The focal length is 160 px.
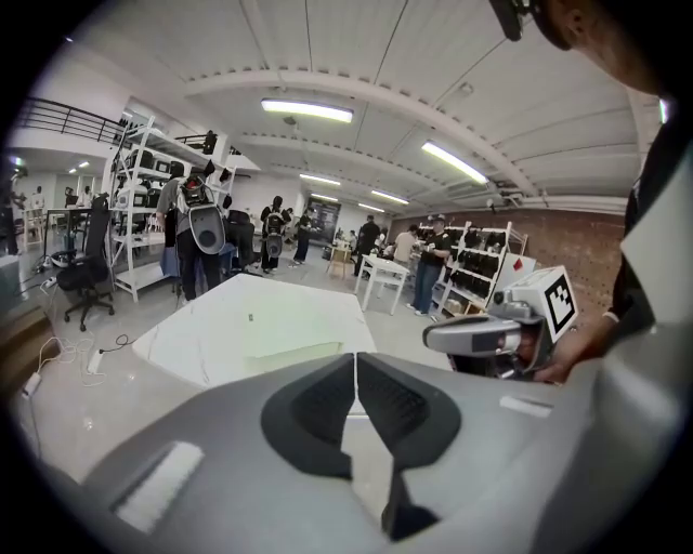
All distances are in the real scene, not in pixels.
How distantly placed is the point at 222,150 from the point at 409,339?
471.1 centimetres

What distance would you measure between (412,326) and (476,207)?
332.7 centimetres

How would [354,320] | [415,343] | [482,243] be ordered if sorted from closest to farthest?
1. [354,320]
2. [415,343]
3. [482,243]

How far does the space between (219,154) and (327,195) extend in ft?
9.93

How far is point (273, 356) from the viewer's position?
334 mm

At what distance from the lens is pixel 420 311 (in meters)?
2.86

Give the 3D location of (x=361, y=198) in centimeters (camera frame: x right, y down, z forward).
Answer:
(35.5, -232.0, 466.6)

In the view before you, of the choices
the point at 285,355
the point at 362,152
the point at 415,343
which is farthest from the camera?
the point at 362,152

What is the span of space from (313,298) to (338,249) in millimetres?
2946

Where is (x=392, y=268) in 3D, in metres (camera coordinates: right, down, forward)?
(0.625, -0.090, 2.320)

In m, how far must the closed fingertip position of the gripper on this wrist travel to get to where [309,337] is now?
0.34

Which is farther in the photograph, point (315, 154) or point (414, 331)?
point (315, 154)

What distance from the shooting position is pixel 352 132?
2327 mm

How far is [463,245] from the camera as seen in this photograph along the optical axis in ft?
9.44

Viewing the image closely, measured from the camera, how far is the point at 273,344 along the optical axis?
35.5 cm

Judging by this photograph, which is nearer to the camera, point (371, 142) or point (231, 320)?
point (231, 320)

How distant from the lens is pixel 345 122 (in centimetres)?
205.0

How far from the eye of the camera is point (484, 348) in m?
0.13

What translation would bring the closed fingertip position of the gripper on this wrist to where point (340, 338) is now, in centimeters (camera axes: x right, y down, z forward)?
(-3.3, 12.8, 34.0)

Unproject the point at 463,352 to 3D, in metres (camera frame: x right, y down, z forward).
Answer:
(0.119, 0.080, 0.140)

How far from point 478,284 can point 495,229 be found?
975 millimetres

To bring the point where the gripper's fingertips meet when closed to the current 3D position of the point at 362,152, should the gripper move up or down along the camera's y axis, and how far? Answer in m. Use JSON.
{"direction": "up", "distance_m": 2.662}

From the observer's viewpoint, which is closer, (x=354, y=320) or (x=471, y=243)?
(x=354, y=320)

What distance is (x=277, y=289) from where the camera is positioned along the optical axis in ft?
2.62

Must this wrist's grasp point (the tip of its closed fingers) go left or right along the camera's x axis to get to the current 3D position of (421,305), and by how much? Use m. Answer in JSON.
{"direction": "right", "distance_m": 1.313}

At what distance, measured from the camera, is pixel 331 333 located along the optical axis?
45.8 centimetres

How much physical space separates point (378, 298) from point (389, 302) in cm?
23.5
